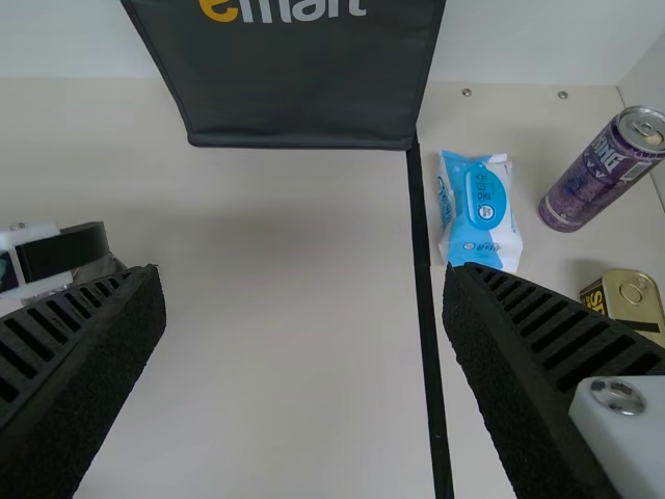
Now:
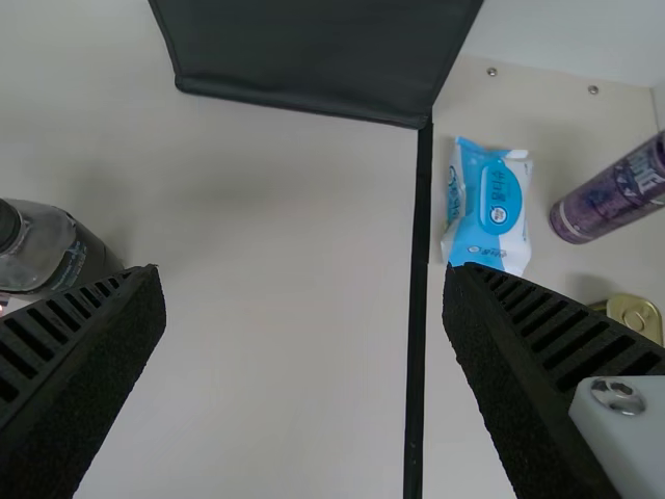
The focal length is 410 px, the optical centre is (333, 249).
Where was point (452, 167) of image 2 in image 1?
[440, 178]
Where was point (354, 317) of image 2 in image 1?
[368, 322]
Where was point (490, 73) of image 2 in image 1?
[465, 93]
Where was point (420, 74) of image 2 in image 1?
[397, 101]
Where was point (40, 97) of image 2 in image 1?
[75, 166]
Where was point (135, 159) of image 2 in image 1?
[159, 207]
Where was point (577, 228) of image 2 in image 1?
[564, 216]
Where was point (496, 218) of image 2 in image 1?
[484, 215]
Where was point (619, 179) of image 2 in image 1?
[588, 164]
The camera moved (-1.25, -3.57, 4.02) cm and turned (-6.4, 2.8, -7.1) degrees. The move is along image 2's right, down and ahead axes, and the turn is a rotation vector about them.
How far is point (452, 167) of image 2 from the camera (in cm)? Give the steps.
Same point in image 1: (440, 178)
Lens distortion: small
Without the rotation = (440, 178) rotated by (6.4, -2.8, 7.1) degrees = (432, 144)
Shift in y = 144 - 167 = -23 px
Pixels from centre = 144 - 249 = -105 px
Depth = (focal length × move down - pixels from centre × move ahead) / shift = (410 × (-3.57) - (-105) × 4.02) / (-23) = (-1463.7 - (-422.1)) / (-23) = -1041.6 / (-23) = 45.3 cm
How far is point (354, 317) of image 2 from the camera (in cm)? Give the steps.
Same point in image 1: (368, 322)
Lens distortion: small
Without the rotation = (368, 322) rotated by (6.4, -2.8, 7.1) degrees = (341, 278)
Shift in y = 278 - 317 = -39 px
Pixels from centre = 278 - 249 = 29 px
Depth = (focal length × move down - pixels from centre × move ahead) / shift = (410 × (-3.57) - 29 × 4.02) / (-39) = (-1463.7 - 116.58) / (-39) = -1580.28 / (-39) = 40.5 cm
